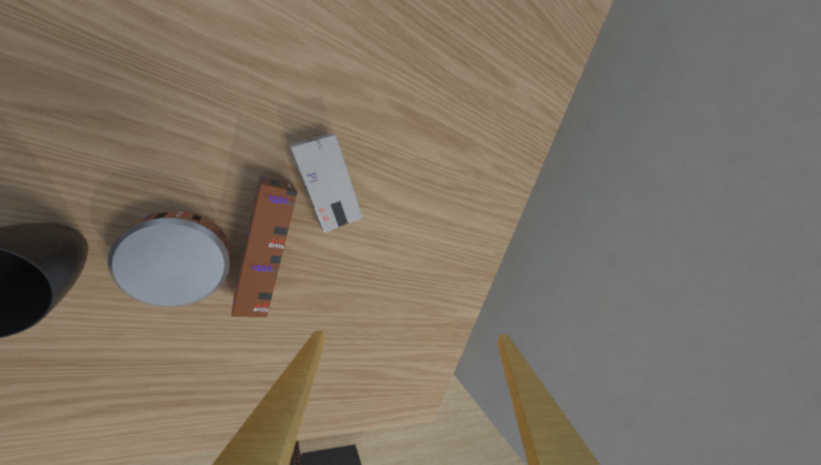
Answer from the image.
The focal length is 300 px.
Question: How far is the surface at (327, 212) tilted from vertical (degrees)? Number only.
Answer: 90

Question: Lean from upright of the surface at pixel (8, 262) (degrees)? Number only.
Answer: 15

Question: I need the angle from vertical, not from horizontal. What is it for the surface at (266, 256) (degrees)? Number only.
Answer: 90

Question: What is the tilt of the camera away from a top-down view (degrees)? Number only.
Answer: 33

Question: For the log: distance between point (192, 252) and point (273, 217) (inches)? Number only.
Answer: 2.9

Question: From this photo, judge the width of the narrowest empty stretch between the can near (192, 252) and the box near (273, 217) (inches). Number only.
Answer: 0.4

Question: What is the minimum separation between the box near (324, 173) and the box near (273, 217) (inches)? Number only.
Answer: 0.4

